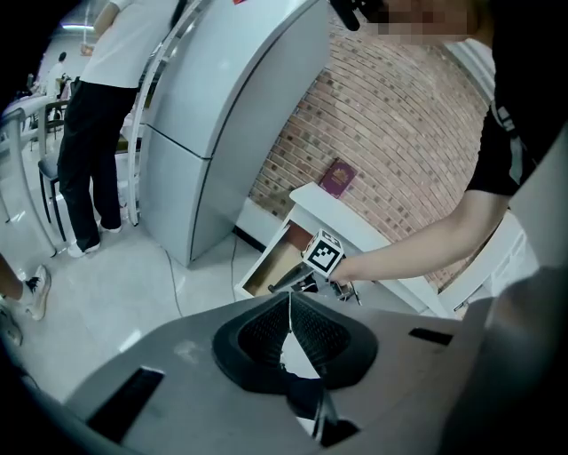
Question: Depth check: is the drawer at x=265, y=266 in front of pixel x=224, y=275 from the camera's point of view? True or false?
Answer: true

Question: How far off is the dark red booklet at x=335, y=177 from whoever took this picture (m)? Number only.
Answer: 0.811

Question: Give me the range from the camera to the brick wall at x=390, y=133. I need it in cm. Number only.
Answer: 64.1

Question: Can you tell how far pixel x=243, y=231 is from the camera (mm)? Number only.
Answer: 1157

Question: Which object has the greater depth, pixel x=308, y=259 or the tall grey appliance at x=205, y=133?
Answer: tall grey appliance at x=205, y=133

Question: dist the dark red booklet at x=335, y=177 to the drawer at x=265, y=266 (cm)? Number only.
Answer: 68.9

